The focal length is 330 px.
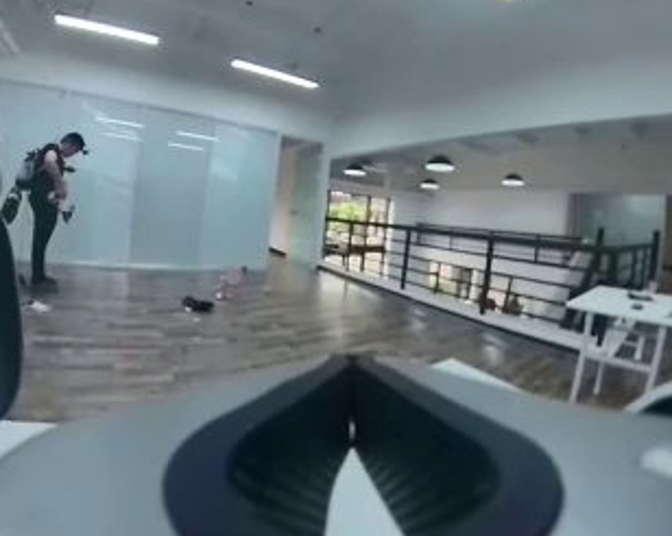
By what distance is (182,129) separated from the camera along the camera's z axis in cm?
404.8

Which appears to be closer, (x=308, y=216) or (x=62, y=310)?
(x=62, y=310)

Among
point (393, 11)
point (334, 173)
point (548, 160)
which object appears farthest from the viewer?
point (334, 173)

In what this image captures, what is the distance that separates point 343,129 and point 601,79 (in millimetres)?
3791

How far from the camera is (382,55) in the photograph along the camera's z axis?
4.158 meters

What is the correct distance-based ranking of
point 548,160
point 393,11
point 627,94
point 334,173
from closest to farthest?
point 627,94 → point 393,11 → point 548,160 → point 334,173

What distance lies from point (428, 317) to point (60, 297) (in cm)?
363.3

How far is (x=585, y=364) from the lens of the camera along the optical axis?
2340 mm

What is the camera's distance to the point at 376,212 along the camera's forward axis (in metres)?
5.342

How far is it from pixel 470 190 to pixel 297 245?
3.026 m

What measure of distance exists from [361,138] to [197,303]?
3.356m

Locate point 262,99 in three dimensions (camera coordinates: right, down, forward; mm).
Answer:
(-1146, -2554, 4544)

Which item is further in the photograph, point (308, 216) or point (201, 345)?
point (308, 216)

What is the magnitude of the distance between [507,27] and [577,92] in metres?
1.139

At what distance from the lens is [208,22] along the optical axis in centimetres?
341.7

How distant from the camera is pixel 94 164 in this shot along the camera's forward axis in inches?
140.12

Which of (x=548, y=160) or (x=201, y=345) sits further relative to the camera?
(x=548, y=160)

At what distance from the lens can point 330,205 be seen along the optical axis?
5.471 m

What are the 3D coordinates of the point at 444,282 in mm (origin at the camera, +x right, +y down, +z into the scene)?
(1460, 218, 4394)

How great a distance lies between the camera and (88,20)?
2318mm

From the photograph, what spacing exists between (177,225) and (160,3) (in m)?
2.909

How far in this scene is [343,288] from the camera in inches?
176.65

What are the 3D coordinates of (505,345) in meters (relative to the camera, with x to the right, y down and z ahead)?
(1.495, 0.733, 2.791)
